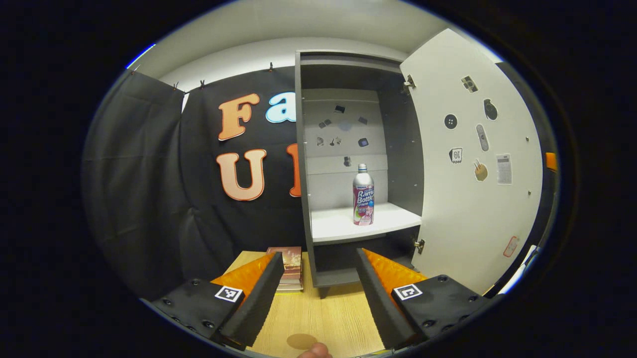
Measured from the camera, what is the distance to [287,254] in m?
0.64

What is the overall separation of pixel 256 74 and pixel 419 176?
44.96 inches

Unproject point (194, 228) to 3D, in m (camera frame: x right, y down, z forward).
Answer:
(-0.791, 0.329, 0.726)

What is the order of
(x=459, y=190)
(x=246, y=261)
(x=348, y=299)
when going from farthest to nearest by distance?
(x=246, y=261)
(x=348, y=299)
(x=459, y=190)

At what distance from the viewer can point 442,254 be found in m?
0.30

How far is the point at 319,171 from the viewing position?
2.236 ft

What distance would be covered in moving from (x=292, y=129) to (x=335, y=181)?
0.42m

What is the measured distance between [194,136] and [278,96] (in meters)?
0.61

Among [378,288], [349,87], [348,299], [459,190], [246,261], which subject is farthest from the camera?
[246,261]

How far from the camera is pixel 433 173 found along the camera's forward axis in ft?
1.23

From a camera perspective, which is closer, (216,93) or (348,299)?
(348,299)

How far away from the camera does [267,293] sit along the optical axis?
8.6 cm

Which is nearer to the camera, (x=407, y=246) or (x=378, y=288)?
(x=378, y=288)

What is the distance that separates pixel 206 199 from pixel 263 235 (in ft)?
1.48

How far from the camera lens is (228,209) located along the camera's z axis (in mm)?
846

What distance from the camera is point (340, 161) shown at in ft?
2.25

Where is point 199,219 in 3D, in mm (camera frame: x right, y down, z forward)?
(-779, 267, 777)

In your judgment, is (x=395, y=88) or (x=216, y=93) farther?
(x=216, y=93)

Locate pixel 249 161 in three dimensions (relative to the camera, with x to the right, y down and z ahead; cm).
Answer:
(-40.6, -13.1, 83.0)

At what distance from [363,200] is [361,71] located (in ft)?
1.68

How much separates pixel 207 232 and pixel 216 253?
183mm

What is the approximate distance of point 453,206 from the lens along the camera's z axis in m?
0.29

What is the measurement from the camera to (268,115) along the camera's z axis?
32.24 inches
